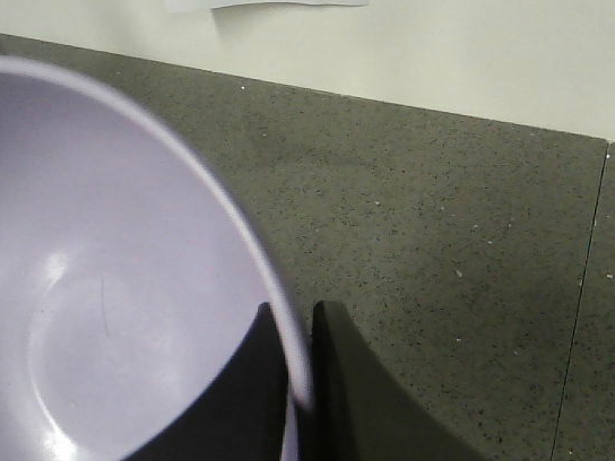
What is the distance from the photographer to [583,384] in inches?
15.44

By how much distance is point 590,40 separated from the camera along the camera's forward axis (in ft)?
1.512

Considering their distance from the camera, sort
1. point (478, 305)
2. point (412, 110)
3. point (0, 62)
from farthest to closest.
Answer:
1. point (412, 110)
2. point (478, 305)
3. point (0, 62)

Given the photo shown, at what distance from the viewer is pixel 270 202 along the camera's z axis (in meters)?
0.535

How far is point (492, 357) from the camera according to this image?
412 mm

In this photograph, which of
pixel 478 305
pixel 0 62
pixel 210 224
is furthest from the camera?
pixel 478 305

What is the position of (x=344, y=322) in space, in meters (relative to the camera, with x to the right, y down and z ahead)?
(0.007, 0.017, 0.106)

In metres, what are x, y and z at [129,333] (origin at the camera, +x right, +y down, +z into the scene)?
(-0.049, 0.028, 0.156)

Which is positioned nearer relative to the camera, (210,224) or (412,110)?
(210,224)

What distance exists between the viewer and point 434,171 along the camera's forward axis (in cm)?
53.0

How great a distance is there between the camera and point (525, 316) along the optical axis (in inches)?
16.85

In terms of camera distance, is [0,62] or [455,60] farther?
[455,60]

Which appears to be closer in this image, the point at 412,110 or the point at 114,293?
the point at 114,293

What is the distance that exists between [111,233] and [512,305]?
357mm

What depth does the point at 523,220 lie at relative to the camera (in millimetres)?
482

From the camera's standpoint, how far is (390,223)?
0.500 meters

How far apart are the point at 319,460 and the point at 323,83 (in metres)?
0.565

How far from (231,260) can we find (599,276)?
392 millimetres

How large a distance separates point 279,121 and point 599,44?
0.309m

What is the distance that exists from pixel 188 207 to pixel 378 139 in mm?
449

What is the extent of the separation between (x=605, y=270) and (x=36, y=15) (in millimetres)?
736

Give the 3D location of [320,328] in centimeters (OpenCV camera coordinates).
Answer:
(0.2, 1.8, 10.4)

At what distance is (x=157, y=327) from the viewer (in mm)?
154
